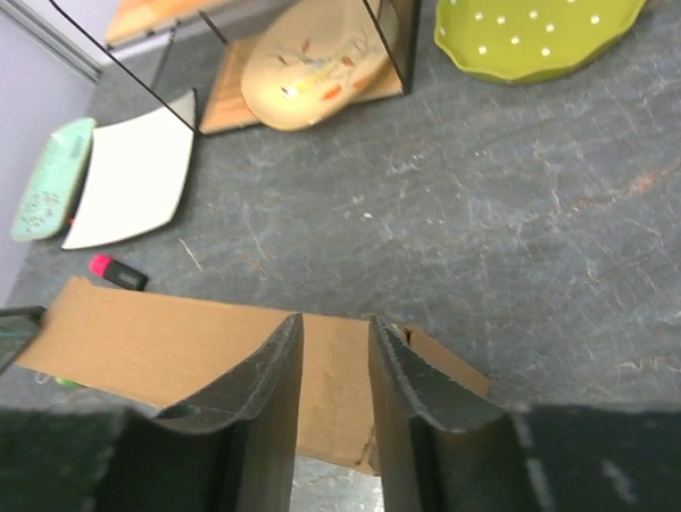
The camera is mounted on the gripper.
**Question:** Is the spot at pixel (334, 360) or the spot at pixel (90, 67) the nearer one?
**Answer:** spot at pixel (334, 360)

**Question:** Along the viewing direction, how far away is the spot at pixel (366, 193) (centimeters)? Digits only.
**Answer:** 45.0

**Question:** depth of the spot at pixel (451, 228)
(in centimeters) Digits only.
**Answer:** 39.4

